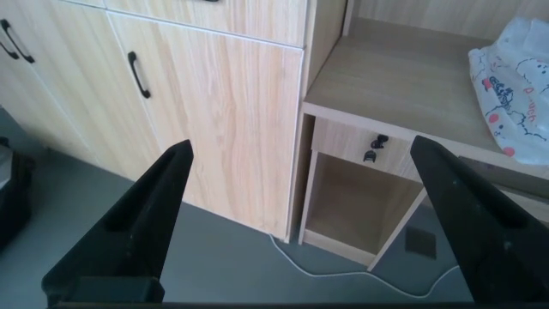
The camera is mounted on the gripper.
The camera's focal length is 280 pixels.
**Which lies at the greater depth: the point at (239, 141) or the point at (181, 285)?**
the point at (181, 285)

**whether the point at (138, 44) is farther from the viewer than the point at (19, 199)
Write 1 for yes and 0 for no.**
0

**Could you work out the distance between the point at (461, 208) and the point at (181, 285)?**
103.8 cm

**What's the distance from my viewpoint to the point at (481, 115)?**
54.2 cm

